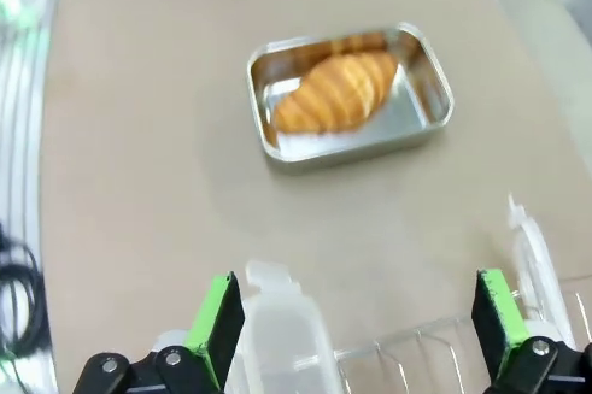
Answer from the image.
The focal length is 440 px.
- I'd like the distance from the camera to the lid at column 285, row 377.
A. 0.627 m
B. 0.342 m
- B.
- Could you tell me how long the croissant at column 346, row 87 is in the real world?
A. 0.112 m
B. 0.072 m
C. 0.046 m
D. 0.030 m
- A.
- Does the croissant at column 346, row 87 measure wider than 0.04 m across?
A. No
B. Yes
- B.
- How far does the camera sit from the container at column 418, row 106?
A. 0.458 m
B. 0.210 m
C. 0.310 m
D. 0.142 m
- A.
